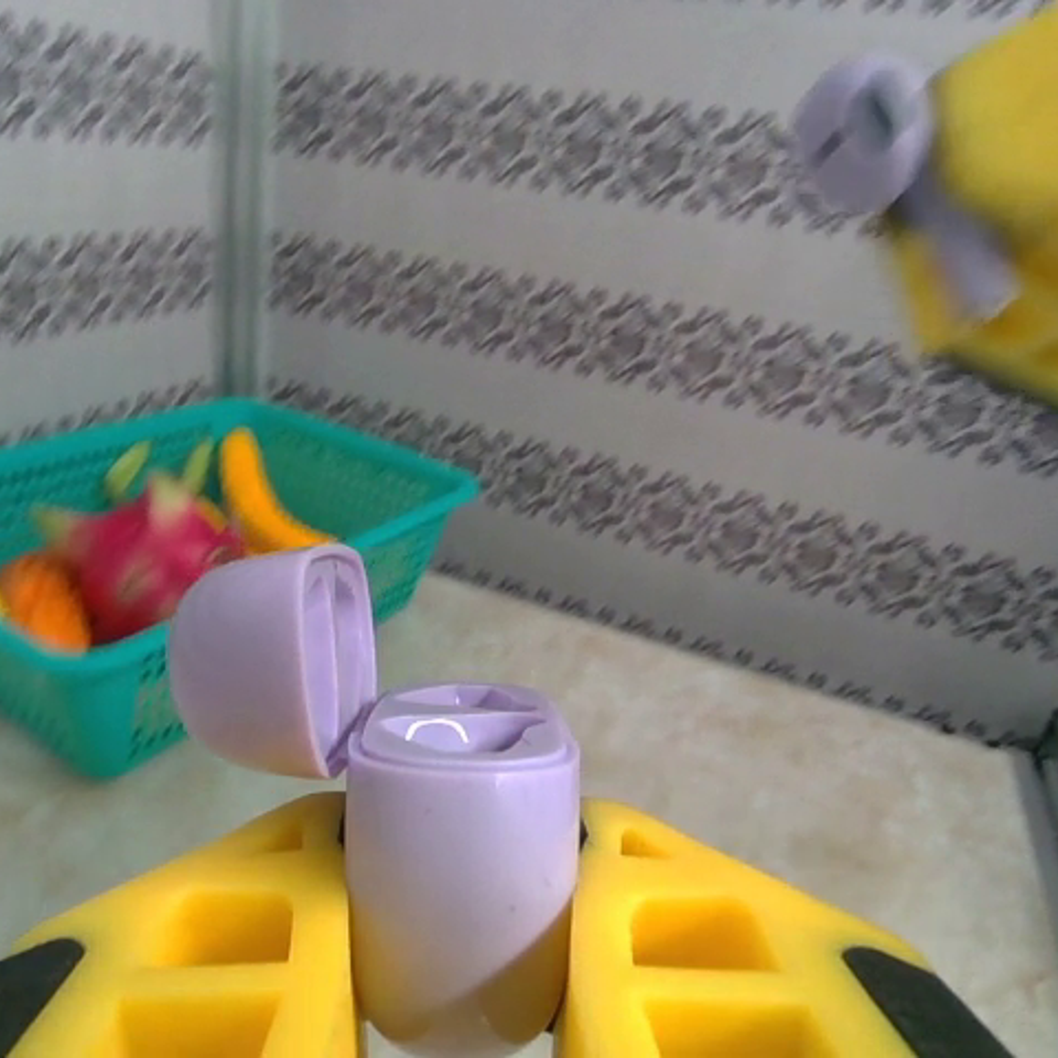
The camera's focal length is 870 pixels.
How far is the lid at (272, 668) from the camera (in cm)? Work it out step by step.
Real size ~ 2.0 cm
Endpoints: (272, 556), (272, 772)
Size in pixels = 772 - 556 = 216 px
Distance from the camera = focal length * real size / size in pixels = 870 * 2.0 / 216 = 8.1 cm
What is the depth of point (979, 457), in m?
0.599
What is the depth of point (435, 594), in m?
0.691
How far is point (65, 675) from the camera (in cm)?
38.1
